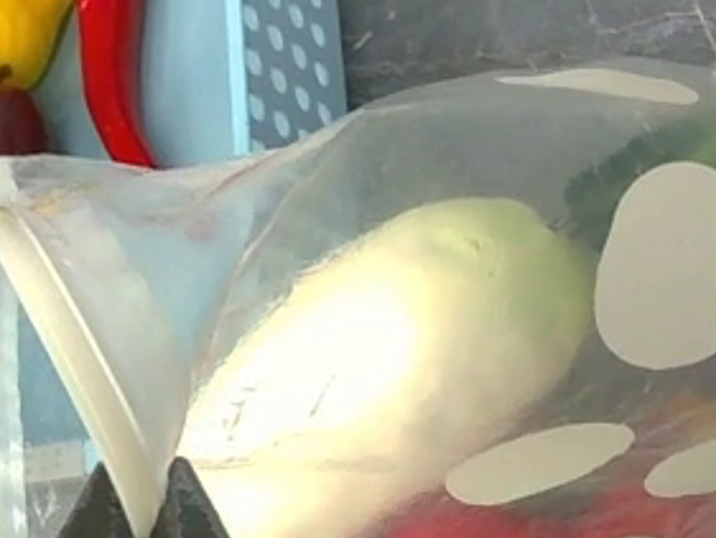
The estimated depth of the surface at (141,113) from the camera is 17.2 in.
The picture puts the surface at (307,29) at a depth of 14.8 in.
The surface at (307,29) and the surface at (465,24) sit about 2.1 in from each other.
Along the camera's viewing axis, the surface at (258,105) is 12.9 in out.
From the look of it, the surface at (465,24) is 15.2 in from the camera.
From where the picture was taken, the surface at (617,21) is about 14.2 in away.
